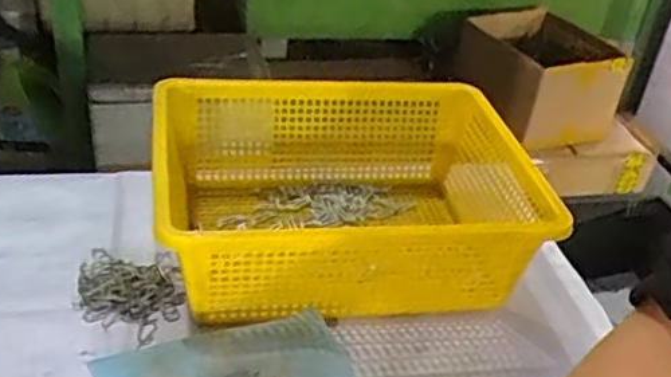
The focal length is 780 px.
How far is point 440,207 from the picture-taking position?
75.8 cm

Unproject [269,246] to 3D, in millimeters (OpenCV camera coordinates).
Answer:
(-45, 39, 528)

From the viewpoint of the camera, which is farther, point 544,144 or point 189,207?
point 544,144

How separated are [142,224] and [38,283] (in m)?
0.101

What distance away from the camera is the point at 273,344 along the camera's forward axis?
20.90 inches

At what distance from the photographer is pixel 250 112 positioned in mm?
714

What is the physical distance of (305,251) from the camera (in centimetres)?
53.8

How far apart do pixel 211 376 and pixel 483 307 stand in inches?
9.29

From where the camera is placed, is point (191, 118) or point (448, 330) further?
point (191, 118)

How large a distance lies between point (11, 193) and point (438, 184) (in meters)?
0.397

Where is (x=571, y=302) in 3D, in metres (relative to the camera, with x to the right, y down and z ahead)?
(0.198, 0.096, 0.651)

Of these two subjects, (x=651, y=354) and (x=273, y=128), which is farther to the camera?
(x=273, y=128)

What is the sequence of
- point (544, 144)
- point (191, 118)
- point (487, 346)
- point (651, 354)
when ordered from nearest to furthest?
1. point (651, 354)
2. point (487, 346)
3. point (191, 118)
4. point (544, 144)

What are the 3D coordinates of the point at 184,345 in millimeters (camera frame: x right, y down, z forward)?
(-102, 107, 525)

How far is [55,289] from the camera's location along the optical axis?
603mm

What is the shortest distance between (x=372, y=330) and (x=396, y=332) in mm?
19

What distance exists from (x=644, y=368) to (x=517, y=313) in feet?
1.231

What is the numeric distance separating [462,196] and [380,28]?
47.37 inches

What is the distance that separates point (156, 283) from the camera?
609mm

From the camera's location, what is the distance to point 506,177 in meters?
0.762

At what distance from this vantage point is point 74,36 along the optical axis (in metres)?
1.725

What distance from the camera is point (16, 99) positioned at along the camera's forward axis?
170.3 centimetres

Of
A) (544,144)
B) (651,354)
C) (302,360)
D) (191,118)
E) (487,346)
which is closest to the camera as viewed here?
(651,354)
